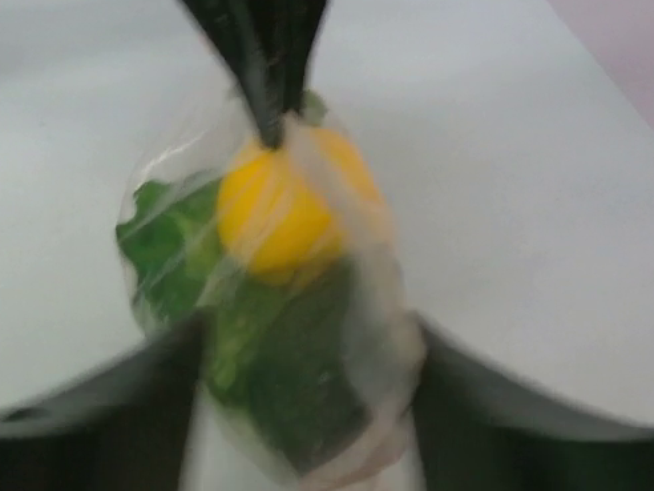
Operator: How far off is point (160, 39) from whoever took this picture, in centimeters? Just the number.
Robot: 49.9
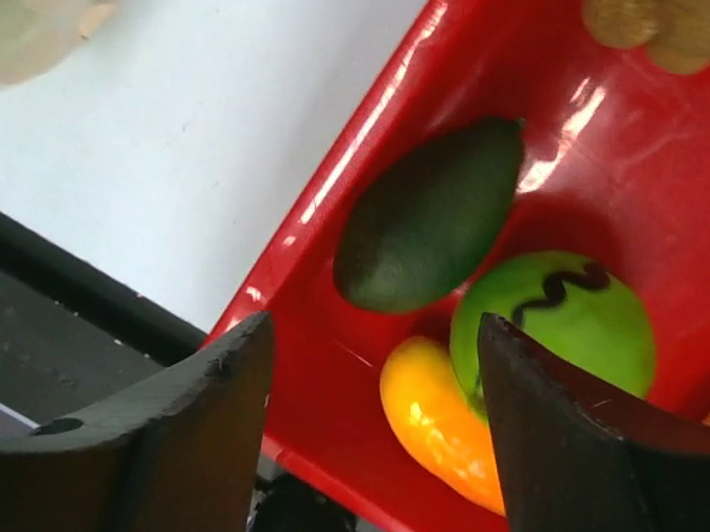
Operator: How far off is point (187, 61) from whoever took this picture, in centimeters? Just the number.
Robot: 26.8
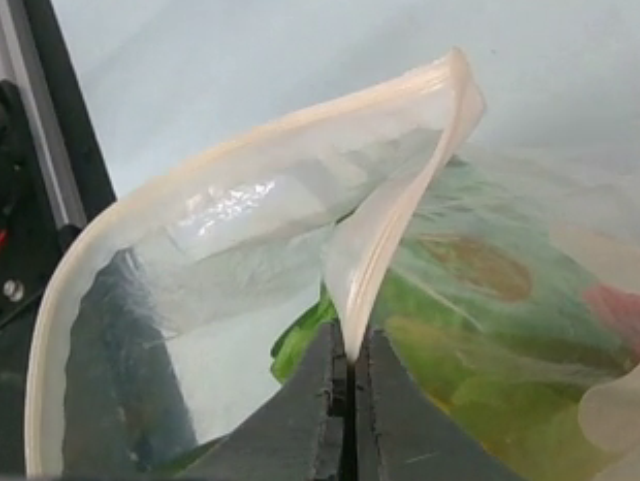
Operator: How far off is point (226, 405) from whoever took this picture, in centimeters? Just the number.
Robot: 45.0
